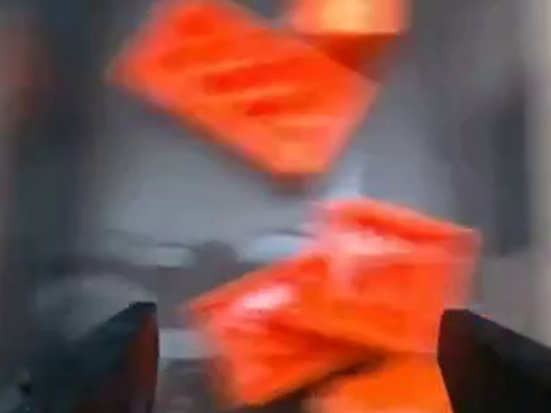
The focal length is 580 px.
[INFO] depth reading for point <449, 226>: 195 millimeters
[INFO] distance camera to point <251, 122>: 183 millimeters
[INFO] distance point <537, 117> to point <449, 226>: 50 millimeters
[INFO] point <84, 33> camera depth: 209 millimeters
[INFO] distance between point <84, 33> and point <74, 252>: 80 millimeters
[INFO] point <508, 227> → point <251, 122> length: 93 millimeters
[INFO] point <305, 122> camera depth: 183 millimeters
